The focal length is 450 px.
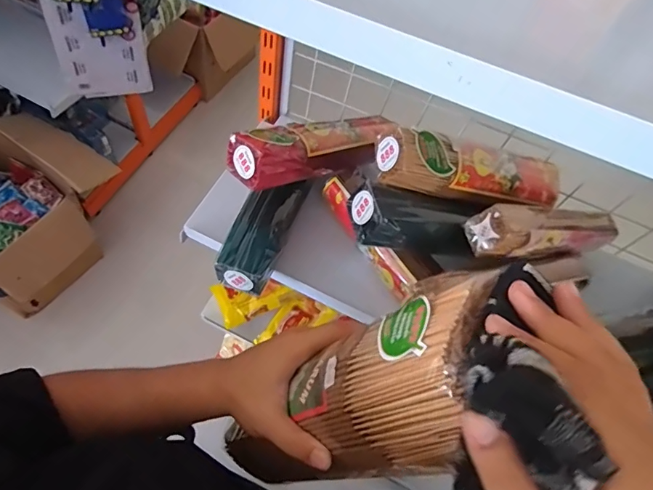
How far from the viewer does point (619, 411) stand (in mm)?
194

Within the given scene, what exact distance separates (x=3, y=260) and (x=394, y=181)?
1.165m

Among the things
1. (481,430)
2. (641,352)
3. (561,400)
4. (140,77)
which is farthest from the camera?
(140,77)

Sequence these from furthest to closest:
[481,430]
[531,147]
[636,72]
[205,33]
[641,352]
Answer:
[205,33], [531,147], [641,352], [636,72], [481,430]

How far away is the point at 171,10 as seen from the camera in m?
1.382

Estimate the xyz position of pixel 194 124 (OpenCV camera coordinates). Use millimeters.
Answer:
(-576, -523, 1896)

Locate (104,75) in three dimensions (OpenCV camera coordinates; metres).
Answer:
(-0.649, -0.493, 1.249)

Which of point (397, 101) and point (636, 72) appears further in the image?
point (397, 101)

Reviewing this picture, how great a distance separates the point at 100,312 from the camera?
5.502ft

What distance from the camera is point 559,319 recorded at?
0.228 meters

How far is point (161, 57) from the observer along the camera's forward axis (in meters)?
1.509

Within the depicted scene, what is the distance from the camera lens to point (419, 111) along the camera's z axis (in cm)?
69.0

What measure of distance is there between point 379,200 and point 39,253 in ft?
3.662

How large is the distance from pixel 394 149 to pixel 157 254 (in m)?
1.478

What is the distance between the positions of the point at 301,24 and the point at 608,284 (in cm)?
68.1

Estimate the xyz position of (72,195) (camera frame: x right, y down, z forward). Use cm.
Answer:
(-76.7, -14.9, 128.6)

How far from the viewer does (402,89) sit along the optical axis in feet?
2.218

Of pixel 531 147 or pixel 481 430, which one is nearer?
pixel 481 430

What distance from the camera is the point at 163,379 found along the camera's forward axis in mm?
380

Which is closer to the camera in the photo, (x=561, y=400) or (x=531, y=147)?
(x=561, y=400)

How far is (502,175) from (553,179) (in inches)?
4.08

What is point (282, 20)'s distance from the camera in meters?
0.294

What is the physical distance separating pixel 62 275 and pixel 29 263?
4.31 inches
